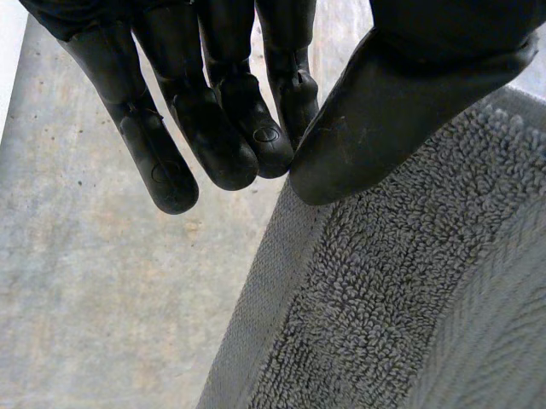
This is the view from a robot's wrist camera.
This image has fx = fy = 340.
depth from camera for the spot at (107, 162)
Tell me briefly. The spot at (107, 162) sits about 58.8 centimeters away.
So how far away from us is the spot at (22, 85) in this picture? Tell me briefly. Maybe 56.5 centimeters.
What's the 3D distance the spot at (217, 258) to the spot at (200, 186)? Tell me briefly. Estimated: 14.1 centimeters.
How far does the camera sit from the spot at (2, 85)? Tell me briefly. The depth is 55.1 centimeters.
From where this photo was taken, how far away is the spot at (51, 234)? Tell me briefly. The camera is 54.1 centimeters from the spot at (51, 234).
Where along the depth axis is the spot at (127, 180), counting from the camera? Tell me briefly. I'd estimate 59.4 centimeters.
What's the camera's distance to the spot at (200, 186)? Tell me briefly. It's about 63.4 centimeters away.
